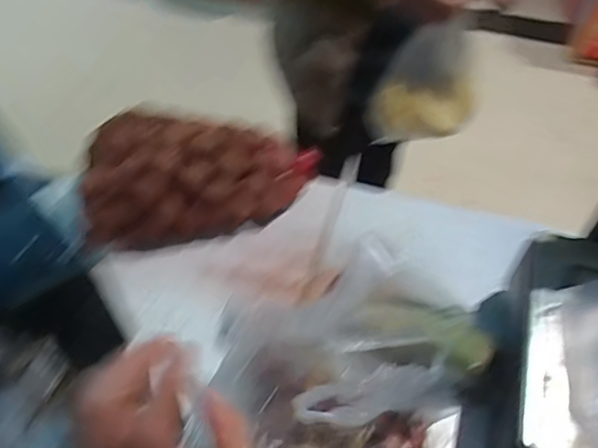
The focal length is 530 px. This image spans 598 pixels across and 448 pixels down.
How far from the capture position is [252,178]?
0.84 meters

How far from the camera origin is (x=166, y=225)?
813 millimetres

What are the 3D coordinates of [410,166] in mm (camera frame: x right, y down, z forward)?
(440, -228, 2065)

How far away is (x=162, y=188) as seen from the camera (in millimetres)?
776

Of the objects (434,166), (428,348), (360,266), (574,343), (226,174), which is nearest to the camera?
(574,343)

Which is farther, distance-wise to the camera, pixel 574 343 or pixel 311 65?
pixel 311 65

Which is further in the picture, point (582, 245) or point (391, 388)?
point (582, 245)

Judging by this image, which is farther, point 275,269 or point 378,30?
point 378,30

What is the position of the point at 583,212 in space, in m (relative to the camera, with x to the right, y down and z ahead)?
(1.010, -0.042, 1.805)

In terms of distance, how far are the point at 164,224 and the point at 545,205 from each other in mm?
1617

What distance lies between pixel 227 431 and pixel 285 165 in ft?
2.13

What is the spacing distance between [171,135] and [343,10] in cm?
41.6

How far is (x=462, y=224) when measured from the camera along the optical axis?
0.83 m

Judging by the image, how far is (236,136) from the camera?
814mm

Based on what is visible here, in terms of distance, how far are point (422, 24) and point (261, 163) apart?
35.1 cm

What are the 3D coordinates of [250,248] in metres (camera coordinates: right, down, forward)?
(-0.074, 0.038, 0.832)

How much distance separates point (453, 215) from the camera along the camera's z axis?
0.84m

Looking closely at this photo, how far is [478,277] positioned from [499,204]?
4.394 ft

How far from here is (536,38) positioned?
225.0cm

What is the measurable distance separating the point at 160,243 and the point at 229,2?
2222 mm

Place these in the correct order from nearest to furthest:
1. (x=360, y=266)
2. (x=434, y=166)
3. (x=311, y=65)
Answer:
(x=360, y=266), (x=311, y=65), (x=434, y=166)

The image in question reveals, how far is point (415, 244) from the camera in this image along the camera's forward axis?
0.85 meters

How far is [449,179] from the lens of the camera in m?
2.02
